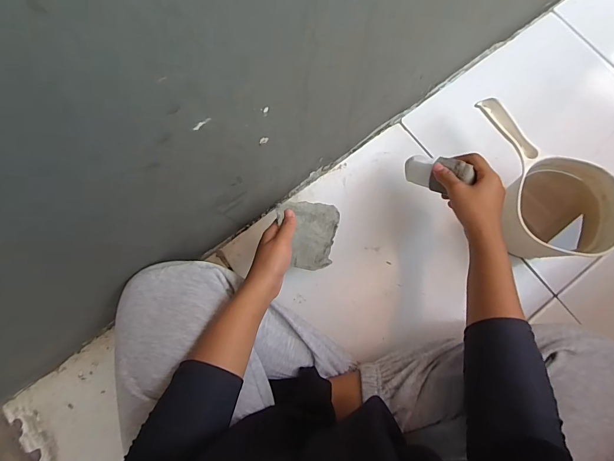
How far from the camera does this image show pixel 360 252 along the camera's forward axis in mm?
607

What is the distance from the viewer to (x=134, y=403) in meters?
0.411

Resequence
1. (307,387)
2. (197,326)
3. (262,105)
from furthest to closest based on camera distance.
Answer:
(307,387) → (197,326) → (262,105)

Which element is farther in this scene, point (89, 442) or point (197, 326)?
point (89, 442)

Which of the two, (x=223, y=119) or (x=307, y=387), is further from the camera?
(x=307, y=387)

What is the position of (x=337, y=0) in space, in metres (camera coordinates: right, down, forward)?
(0.025, -0.185, 0.288)

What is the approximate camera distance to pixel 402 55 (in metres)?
0.467

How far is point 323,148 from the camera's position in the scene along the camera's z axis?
54.9cm

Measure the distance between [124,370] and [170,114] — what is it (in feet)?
1.059

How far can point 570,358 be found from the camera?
1.302 ft

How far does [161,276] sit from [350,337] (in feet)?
0.989

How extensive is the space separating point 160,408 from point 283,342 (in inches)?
6.32

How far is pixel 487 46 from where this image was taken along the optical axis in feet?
2.231

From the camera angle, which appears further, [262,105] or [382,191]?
[382,191]

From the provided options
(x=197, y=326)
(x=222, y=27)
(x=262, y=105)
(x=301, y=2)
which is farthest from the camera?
(x=197, y=326)

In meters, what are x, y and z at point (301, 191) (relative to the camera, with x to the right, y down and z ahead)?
(-0.010, -0.068, 0.630)

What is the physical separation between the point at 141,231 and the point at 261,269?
0.460 ft

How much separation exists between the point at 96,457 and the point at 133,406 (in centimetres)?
21.3

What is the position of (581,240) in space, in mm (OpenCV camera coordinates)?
(412, 16, 539)

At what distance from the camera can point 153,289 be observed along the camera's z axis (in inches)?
17.62

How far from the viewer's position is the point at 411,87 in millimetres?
575

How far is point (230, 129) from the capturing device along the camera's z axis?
1.121ft

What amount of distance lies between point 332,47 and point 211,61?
135 mm
